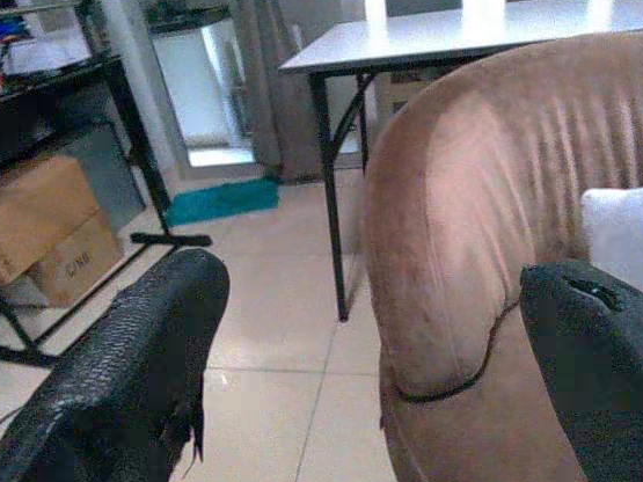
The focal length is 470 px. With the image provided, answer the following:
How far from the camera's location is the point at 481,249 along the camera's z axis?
24.68 inches

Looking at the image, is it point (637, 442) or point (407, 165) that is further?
point (407, 165)

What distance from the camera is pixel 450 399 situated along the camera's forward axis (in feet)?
2.020

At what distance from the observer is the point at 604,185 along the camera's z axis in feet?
2.312

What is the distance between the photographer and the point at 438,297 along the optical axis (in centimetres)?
54.7

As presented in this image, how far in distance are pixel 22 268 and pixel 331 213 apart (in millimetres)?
946

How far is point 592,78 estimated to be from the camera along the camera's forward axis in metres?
0.705

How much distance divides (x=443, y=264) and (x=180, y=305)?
509 mm

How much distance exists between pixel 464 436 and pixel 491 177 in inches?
13.68

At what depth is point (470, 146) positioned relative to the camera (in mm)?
651

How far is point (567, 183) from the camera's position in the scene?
702 mm

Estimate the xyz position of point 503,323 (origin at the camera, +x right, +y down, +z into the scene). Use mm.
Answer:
(282, 128, 718)

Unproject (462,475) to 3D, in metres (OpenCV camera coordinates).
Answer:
(0.163, 0.270, 0.535)

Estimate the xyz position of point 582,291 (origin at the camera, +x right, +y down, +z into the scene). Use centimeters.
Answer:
(4.4, 0.9, 7.8)

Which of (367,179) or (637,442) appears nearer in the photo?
(637,442)

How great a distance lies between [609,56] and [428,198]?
0.416 m

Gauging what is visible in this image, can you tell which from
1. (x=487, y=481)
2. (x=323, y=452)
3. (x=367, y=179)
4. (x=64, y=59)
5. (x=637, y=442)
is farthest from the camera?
(x=64, y=59)

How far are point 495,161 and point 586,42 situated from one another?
279 millimetres

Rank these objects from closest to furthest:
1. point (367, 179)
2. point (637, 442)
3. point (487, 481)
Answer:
1. point (637, 442)
2. point (487, 481)
3. point (367, 179)

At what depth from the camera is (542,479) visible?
1.636 ft

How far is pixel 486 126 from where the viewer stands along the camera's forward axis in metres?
0.676

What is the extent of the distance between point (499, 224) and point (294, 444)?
25.86 inches

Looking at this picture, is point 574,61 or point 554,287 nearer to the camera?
point 554,287
